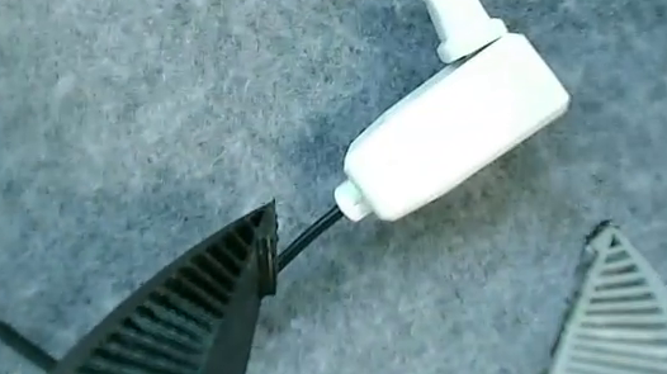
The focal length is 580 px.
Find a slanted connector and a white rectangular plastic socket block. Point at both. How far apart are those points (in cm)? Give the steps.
Slanted connector: at (464, 25), depth: about 14.8 cm
White rectangular plastic socket block: at (490, 102), depth: about 14.6 cm
Difference across the image: about 2.0 cm
Depth difference = 14.8 - 14.6 = 0.2 cm
Distance = sqrt(difference across the image^2 + depth difference^2) = sqrt(2.0^2 + 0.2^2) = 2.0 cm
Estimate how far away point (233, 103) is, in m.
0.192
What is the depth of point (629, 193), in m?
0.167
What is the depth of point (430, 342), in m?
0.186
